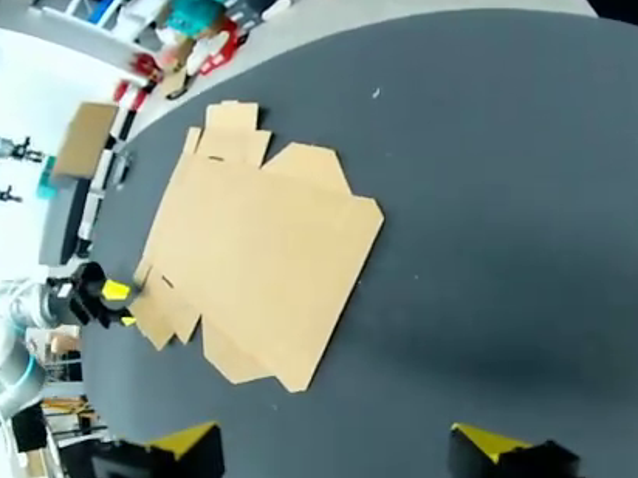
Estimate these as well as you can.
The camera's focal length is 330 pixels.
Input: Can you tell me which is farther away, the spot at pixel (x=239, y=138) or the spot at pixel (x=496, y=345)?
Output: the spot at pixel (x=239, y=138)
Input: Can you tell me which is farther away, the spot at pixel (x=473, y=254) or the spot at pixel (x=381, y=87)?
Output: the spot at pixel (x=381, y=87)
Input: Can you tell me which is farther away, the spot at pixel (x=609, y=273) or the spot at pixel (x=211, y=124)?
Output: the spot at pixel (x=211, y=124)
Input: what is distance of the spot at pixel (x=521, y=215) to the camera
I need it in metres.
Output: 0.214 metres
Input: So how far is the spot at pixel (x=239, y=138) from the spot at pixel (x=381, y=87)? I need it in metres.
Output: 0.206 metres
